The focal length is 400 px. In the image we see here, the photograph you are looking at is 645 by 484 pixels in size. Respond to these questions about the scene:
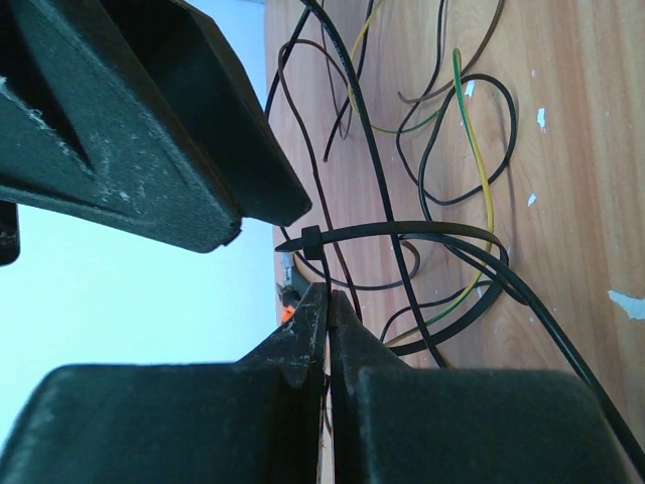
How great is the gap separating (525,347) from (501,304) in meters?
0.02

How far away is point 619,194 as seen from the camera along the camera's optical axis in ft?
0.34

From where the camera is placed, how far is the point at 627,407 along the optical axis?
0.336 ft

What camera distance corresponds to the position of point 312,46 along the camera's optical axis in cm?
39.7

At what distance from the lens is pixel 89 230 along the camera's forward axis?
606mm

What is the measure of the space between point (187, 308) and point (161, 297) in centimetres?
4.3

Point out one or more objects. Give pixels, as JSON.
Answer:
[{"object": "zip tie", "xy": [405, 227]}]

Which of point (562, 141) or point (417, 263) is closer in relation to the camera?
point (562, 141)

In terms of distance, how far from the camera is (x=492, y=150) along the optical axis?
15.0cm

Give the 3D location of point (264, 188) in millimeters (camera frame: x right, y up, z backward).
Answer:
(-21, 18, -126)

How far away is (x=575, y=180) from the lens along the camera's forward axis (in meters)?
0.12

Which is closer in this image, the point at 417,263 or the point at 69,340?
the point at 417,263

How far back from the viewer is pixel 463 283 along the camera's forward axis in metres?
0.17

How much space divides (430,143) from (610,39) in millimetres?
89

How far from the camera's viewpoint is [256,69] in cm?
73.3

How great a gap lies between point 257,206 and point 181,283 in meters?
0.55

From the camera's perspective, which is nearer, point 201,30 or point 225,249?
point 201,30

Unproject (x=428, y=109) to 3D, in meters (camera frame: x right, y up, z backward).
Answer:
(0.049, 0.067, -0.192)
